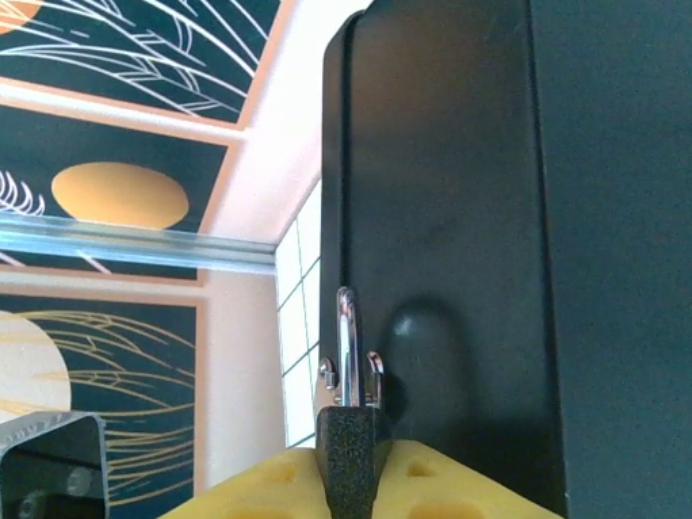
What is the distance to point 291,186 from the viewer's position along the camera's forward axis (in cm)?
75.1

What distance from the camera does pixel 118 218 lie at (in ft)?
2.57

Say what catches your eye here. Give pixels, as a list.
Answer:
- dark box (554,222)

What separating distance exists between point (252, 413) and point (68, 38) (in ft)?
1.72

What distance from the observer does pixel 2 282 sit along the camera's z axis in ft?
2.38

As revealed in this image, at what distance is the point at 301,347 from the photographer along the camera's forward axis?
2.259 ft

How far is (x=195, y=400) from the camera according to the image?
75.4 centimetres

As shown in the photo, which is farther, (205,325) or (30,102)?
(205,325)

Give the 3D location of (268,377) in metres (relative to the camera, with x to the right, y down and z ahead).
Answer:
(-0.118, 0.180, 0.808)

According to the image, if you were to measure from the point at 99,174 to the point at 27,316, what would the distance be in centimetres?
22.3

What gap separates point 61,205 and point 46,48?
27.1 centimetres

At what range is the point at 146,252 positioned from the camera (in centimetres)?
80.8

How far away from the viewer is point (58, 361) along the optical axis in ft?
2.33

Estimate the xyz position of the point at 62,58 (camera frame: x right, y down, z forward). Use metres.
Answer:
(-0.285, -0.201, 0.538)

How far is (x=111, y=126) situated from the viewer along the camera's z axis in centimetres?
62.3

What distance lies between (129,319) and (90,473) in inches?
24.92

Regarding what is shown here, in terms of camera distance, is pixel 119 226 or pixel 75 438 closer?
pixel 75 438

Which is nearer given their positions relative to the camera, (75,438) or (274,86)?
(75,438)
